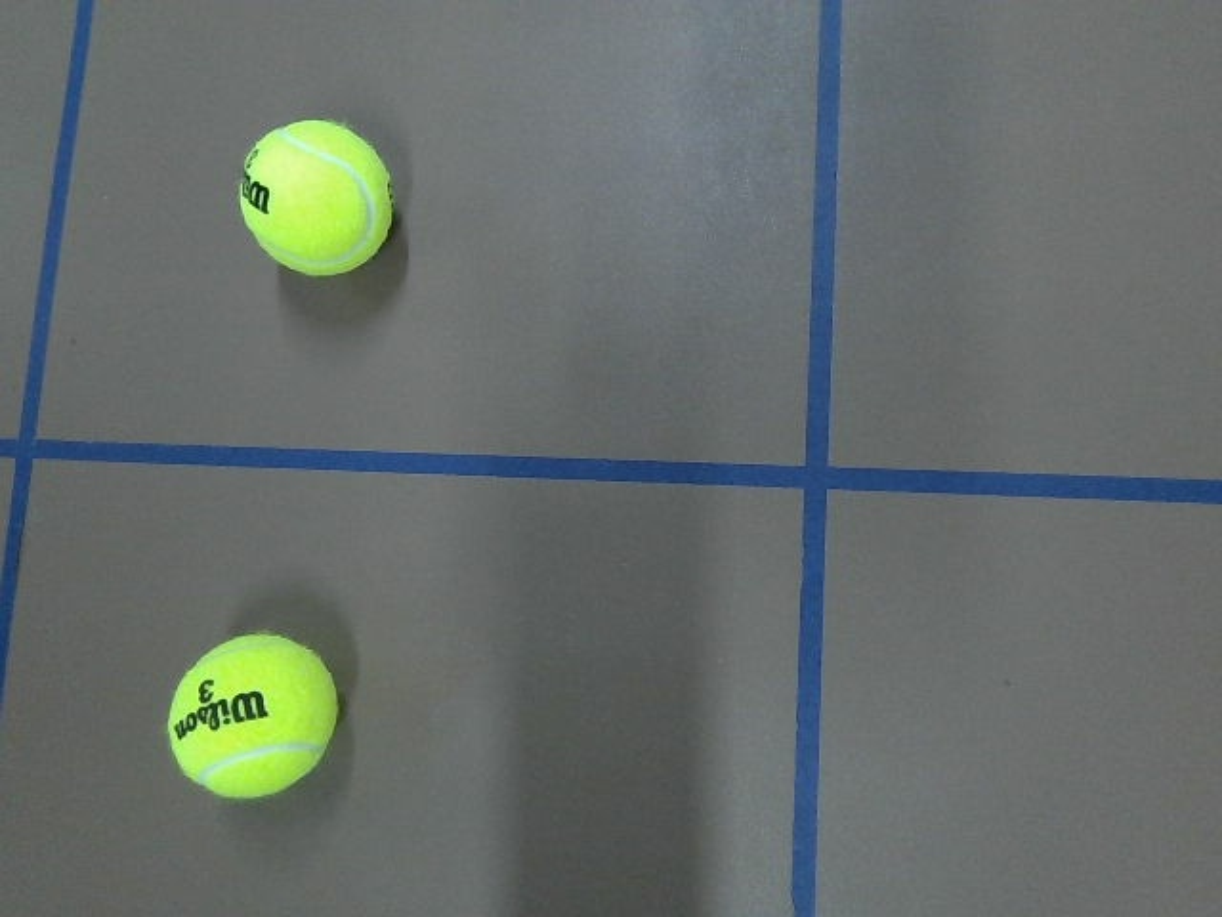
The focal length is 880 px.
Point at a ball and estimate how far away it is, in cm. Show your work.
Pixel: (316, 195)
Edges: (239, 197), (392, 197)
Span in pixels = 392 - 239 = 153 px
Physical span ~ 6.6 cm
Distance from the camera = focal length * physical span / span in pixels = 880 * 6.6 / 153 = 38.0 cm
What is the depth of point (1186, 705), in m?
0.36
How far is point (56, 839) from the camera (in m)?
0.43
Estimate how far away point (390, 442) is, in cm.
42.8
